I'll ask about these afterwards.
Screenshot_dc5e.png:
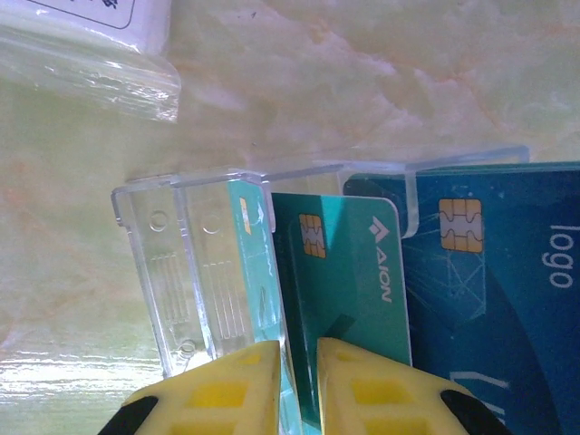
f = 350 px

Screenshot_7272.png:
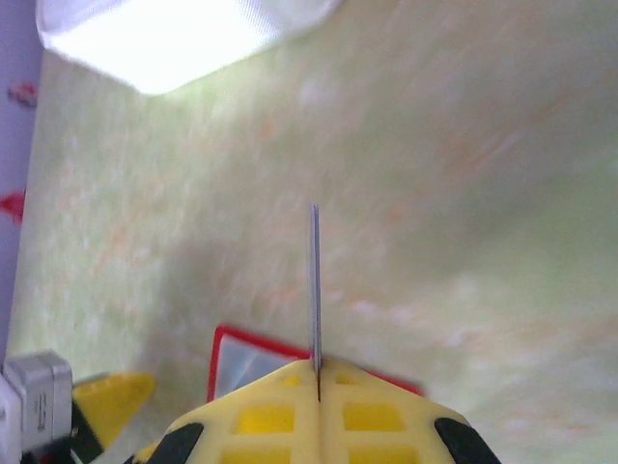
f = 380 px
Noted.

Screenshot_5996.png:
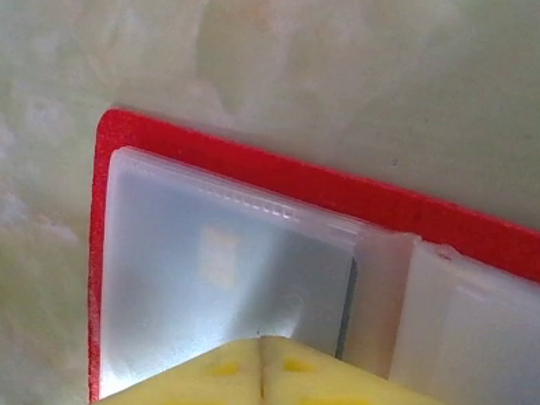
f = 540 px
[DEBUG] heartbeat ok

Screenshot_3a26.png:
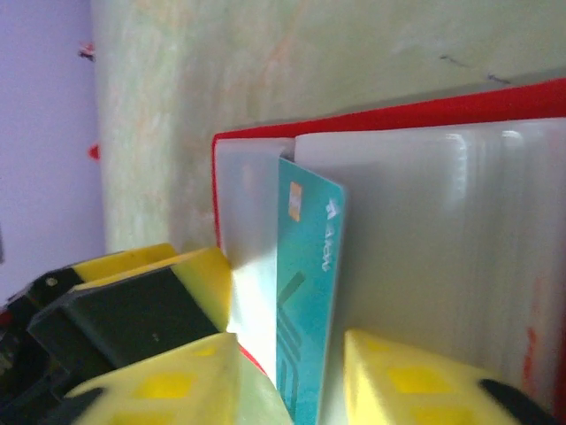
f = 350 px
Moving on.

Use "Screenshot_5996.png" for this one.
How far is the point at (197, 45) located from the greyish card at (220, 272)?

4 centimetres

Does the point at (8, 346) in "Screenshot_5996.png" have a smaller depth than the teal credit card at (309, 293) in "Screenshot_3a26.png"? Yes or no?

No

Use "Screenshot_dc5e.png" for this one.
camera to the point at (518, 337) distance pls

7 centimetres

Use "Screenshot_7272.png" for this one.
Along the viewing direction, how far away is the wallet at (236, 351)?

27 centimetres

